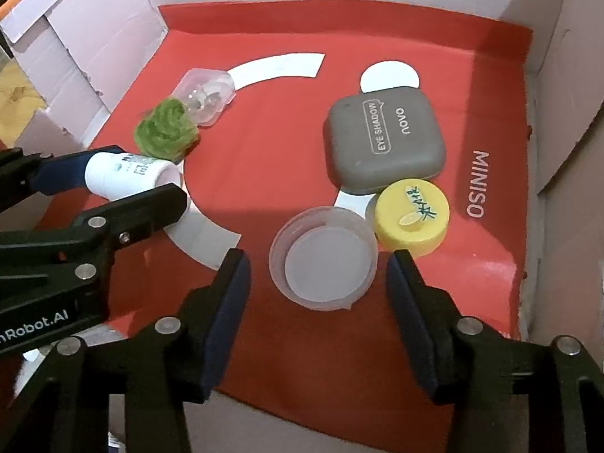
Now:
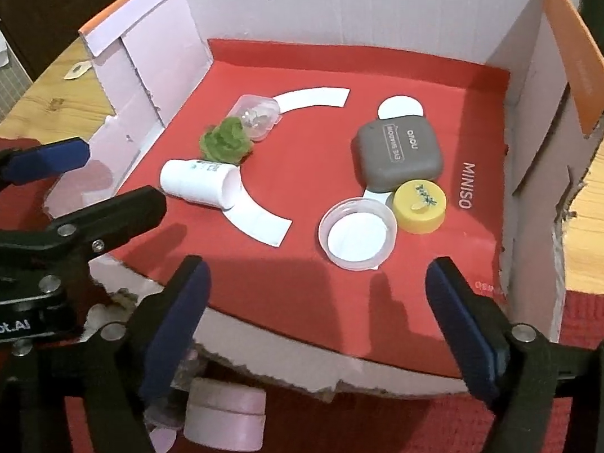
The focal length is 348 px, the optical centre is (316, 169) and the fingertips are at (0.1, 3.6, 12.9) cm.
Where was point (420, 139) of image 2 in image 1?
[413, 121]
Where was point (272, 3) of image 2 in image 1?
out of view
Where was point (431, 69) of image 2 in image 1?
[428, 26]
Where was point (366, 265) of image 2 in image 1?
[336, 303]
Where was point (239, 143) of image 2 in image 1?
[178, 132]
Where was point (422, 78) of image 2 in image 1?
[416, 37]
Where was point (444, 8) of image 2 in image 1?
out of view
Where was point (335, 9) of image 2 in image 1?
out of view
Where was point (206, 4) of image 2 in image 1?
out of view
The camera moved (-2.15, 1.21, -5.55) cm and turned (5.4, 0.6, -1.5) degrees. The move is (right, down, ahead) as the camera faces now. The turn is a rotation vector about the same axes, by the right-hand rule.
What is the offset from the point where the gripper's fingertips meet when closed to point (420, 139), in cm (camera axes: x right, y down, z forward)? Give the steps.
In image 1: (413, 121)
Lens distortion: small
Without the rotation = (413, 121) rotated by (-5.4, -0.6, 1.5) degrees = (409, 157)
Disparity in y = 157 - 139 = 18 px
Pixels from centre = 157 - 169 = -12 px
Depth = (focal length * move down - pixels from centre * move ahead) / disparity = (348 * 1.21 - (-12) * (-5.55)) / 18 = (421.08 - 66.6) / 18 = 354.48 / 18 = 19.7 cm
Right of the camera: about 6.1 cm
Down from the camera: about -1.8 cm
Offset = (right, down, depth) - fingertips = (6.1, -1.8, 19.7) - (0.1, 3.6, 12.9) = (6.0, -5.4, 6.8) cm
Would the fingertips close on that exact spot? no
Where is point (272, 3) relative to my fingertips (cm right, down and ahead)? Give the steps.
In image 1: out of view, so can't triangulate
Depth by eye: about 24.8 cm
Right of the camera: about -3.4 cm
Down from the camera: about -13.0 cm
Offset = (right, down, depth) - fingertips = (-3.4, -13.0, 24.8) - (0.1, 3.6, 12.9) = (-3.5, -16.6, 11.9) cm
Would the fingertips close on that exact spot? no
